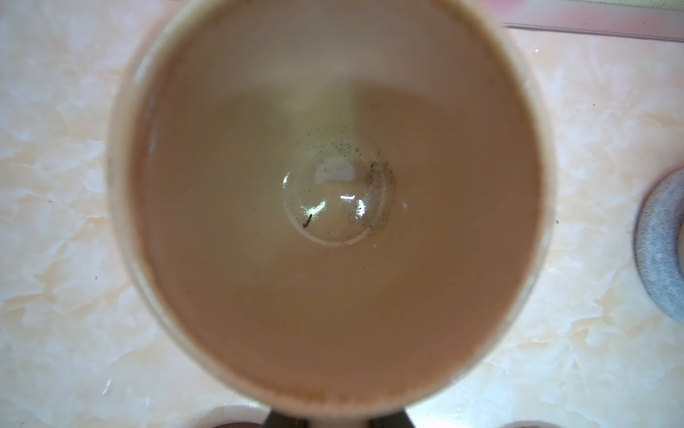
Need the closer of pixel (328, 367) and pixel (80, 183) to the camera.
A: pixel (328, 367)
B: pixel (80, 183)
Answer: A: pixel (328, 367)
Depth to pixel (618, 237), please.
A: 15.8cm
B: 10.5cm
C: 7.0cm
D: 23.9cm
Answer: A: 15.8cm
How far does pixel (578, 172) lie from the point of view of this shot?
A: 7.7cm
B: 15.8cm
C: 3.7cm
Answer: B: 15.8cm
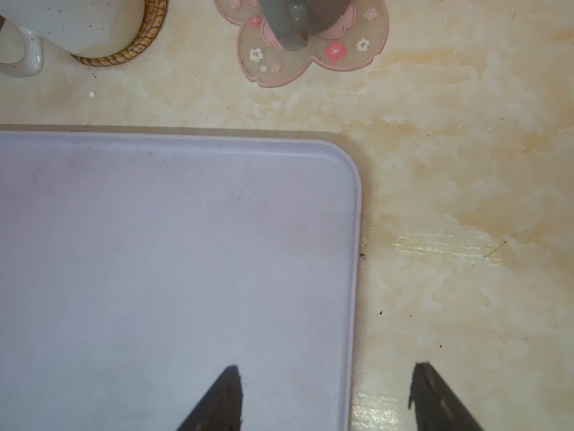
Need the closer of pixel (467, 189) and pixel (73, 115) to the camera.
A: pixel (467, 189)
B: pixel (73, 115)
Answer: A: pixel (467, 189)
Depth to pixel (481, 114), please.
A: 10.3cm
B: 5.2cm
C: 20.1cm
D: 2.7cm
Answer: C: 20.1cm
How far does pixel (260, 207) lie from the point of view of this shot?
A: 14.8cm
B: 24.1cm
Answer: B: 24.1cm
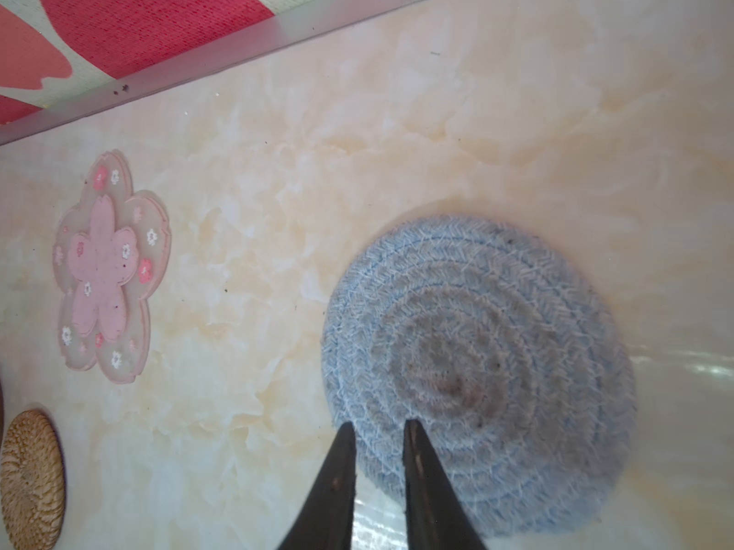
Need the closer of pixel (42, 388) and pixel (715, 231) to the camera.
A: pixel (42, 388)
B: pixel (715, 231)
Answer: B: pixel (715, 231)
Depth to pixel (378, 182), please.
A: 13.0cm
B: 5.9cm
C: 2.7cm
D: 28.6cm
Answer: A: 13.0cm
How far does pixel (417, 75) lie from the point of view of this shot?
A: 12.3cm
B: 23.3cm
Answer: A: 12.3cm
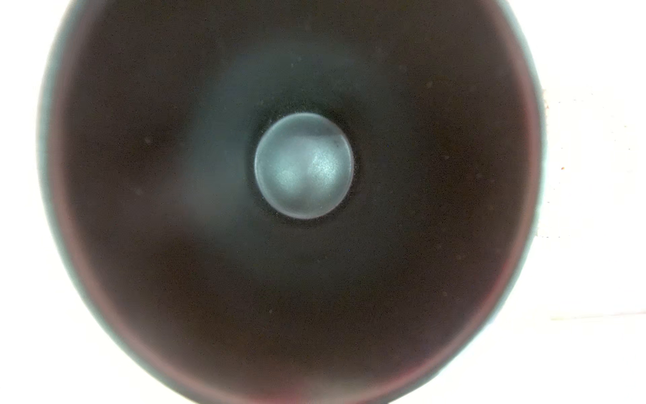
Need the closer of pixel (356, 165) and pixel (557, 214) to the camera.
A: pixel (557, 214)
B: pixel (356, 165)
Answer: B: pixel (356, 165)
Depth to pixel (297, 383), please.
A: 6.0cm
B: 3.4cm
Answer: A: 6.0cm
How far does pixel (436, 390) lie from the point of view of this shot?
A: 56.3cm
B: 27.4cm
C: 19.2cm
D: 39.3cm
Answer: C: 19.2cm
